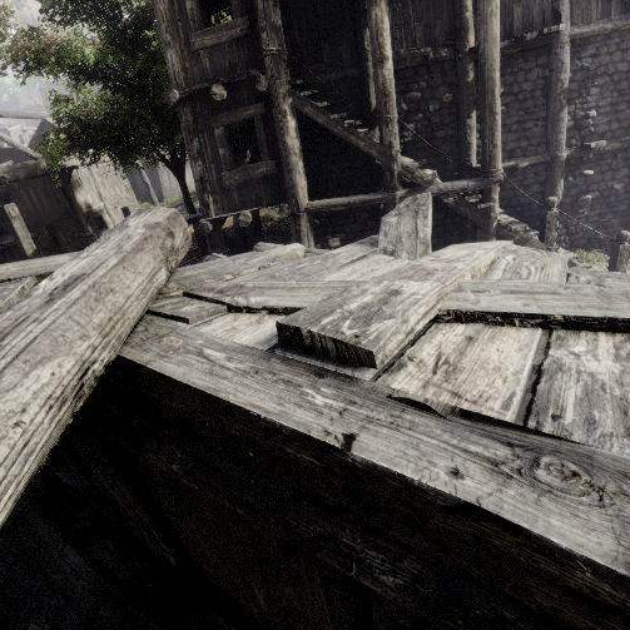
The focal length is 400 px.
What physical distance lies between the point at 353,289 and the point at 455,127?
35.9 feet

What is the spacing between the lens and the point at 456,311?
6.73 ft

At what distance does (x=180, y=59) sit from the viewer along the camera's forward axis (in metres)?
8.61

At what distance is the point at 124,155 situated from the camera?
1527 cm

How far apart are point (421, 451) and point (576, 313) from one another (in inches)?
48.7

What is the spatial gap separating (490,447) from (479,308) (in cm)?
94

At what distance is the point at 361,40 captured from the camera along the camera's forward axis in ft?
33.4

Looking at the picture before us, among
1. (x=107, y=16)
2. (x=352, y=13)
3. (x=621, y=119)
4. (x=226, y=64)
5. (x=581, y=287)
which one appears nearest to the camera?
(x=581, y=287)

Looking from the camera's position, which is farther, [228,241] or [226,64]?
[228,241]

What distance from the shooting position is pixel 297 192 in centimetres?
958

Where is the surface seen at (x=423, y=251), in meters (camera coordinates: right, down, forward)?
(0.94, -0.55, 3.51)

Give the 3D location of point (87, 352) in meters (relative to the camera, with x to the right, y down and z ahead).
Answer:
(-0.85, 0.14, 1.47)

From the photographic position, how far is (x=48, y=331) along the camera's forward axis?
1.38 m

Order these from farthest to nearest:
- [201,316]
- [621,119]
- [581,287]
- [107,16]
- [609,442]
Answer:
[107,16] → [621,119] → [581,287] → [201,316] → [609,442]

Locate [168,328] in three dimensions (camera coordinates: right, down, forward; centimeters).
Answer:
(-75, 7, 203)

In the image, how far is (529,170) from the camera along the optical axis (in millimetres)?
11703

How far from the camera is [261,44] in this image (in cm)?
845

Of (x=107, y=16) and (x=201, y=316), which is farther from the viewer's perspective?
(x=107, y=16)

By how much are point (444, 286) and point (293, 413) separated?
1198 millimetres

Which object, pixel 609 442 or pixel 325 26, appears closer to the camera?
pixel 609 442

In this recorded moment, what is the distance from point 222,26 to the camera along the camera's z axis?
837 centimetres

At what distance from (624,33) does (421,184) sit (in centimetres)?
671

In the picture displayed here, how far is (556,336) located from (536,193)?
39.2 feet
